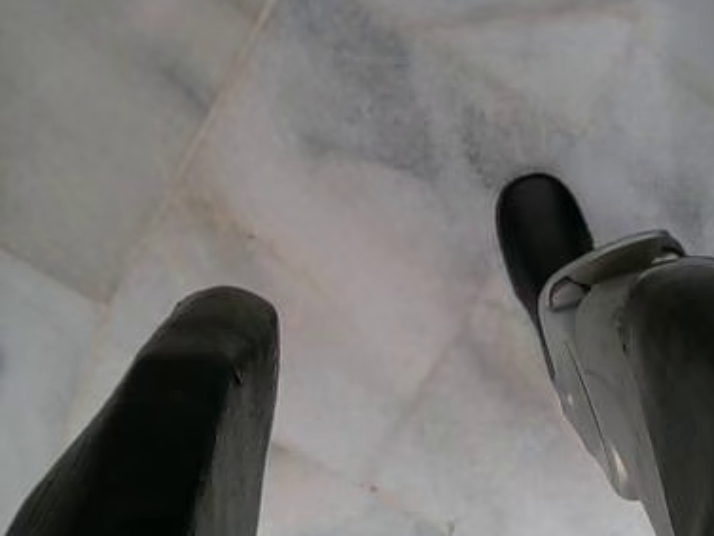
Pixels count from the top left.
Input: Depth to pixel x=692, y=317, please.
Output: Approx. 8.2 centimetres.
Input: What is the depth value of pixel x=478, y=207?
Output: Approx. 62.9 centimetres.
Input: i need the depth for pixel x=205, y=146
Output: Approx. 65.0 centimetres.
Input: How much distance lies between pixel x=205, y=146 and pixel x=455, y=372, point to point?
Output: Approx. 28.2 centimetres.
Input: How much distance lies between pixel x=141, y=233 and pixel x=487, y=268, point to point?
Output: Approx. 29.5 centimetres.
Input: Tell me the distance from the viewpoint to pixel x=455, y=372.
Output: Approx. 65.1 centimetres.
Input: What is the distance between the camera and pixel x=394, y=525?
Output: Approx. 67.9 centimetres.
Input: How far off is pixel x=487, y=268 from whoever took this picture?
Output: Approx. 63.5 centimetres.
